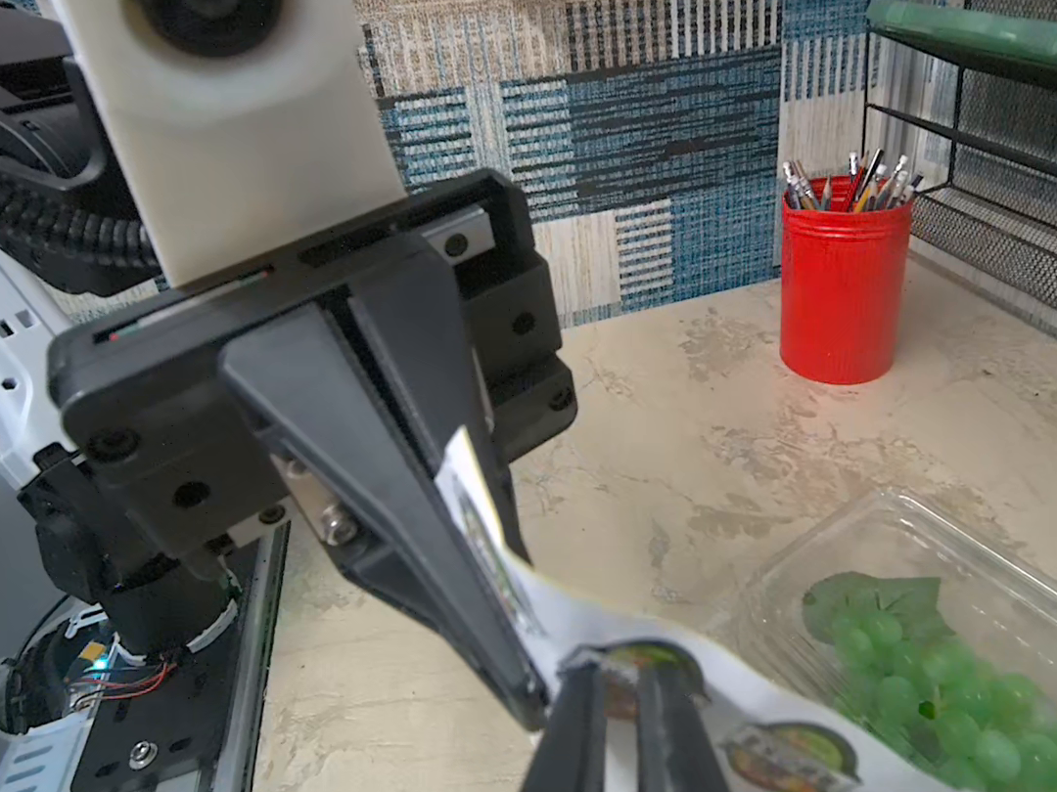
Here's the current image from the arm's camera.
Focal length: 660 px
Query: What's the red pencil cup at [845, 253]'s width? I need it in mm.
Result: 102 mm.
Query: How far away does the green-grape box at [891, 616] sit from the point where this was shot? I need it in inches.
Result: 13.5 in.
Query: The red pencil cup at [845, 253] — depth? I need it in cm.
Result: 55.7 cm.
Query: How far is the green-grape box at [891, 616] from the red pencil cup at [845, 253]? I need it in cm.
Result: 29.8 cm.
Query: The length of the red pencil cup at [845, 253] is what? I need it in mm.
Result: 151 mm.
